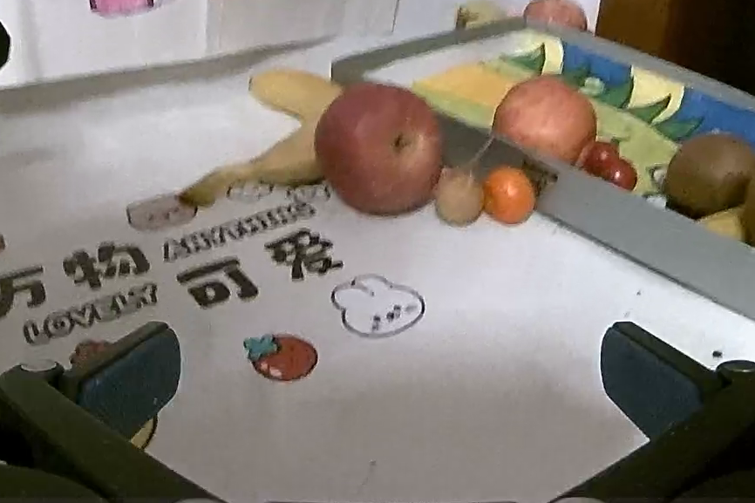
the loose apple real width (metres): 0.066
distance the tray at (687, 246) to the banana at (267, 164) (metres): 0.231
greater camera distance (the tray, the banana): banana
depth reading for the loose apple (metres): 0.327
